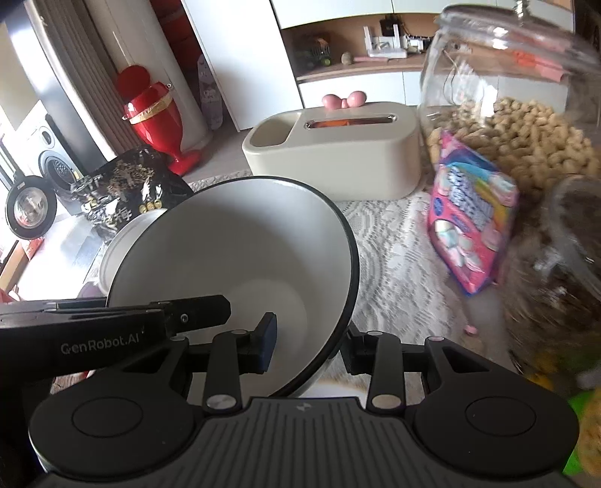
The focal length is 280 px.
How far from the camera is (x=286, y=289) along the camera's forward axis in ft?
0.507

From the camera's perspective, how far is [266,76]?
1.309 m

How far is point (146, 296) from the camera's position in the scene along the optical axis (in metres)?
0.141

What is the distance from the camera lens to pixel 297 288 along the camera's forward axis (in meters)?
0.149

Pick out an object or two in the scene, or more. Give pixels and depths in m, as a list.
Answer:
- red vase (150, 116): 1.114 m
- pink marshmallow bag (469, 225): 0.251 m
- bowl (225, 262): 0.161 m

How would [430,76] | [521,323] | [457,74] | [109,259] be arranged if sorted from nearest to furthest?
[521,323] < [457,74] < [430,76] < [109,259]

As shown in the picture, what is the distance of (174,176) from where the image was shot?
0.420 meters

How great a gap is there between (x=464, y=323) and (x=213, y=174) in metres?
1.367

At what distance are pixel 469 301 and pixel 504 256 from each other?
2.71 inches

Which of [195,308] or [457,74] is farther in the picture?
[457,74]

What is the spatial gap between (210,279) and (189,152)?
1.607 metres

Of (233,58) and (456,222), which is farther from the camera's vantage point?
(233,58)

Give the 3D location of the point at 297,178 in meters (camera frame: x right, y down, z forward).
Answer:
(-0.009, -0.101, 0.370)

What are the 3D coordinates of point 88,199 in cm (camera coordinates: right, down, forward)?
(-40.7, -10.2, 40.5)

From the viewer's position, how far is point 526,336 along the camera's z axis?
16.2cm

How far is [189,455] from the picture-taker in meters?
0.038

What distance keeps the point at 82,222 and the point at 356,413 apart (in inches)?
91.97

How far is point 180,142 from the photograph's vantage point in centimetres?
138.4
